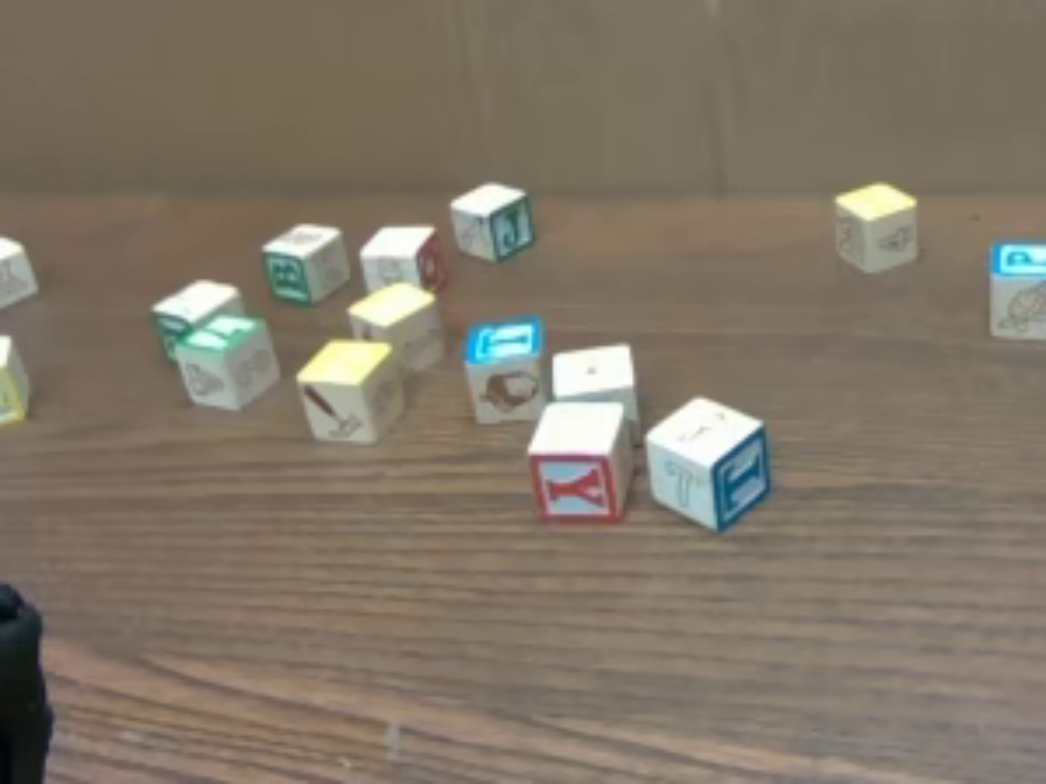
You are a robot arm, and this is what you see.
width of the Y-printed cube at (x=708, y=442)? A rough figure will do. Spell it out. four centimetres
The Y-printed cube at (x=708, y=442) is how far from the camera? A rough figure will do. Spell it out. thirty-eight centimetres
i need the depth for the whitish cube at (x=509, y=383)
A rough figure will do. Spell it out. forty-six centimetres
